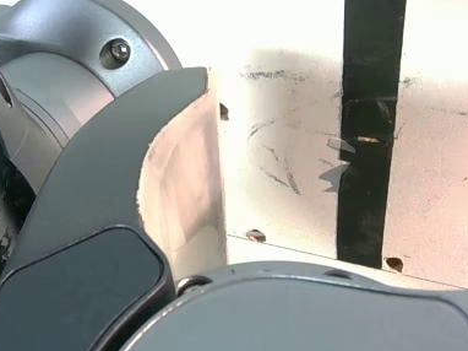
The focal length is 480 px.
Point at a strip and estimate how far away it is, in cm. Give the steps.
Pixel: (374, 88)
Endpoints: (341, 87), (397, 92)
Apparent size = √((397 - 341)² + (92 - 87)²) = 56 px
Actual size ≈ 2.1 cm
Distance from the camera = focal length · actual size / apparent size = 480 · 2.1 / 56 = 18.0 cm
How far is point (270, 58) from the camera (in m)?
0.191
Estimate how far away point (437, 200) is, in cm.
19.3
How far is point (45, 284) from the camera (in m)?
0.068
